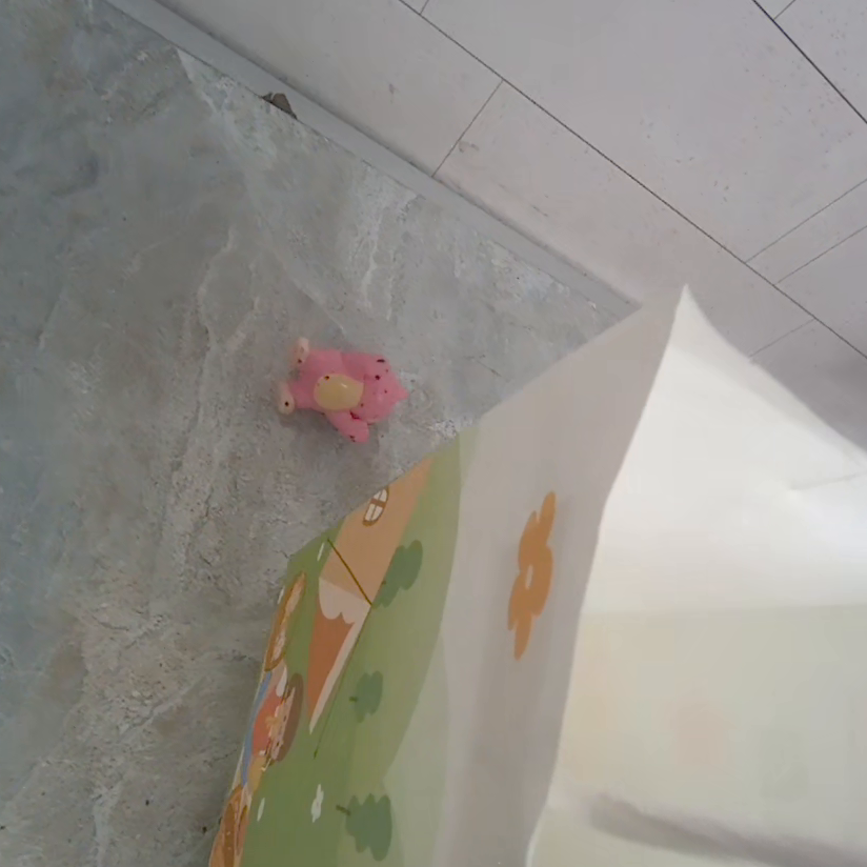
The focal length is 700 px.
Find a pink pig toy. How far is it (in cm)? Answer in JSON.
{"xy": [340, 383], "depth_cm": 36.0}
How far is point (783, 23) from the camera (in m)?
0.383
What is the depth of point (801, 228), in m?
0.510
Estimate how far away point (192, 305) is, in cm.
35.1
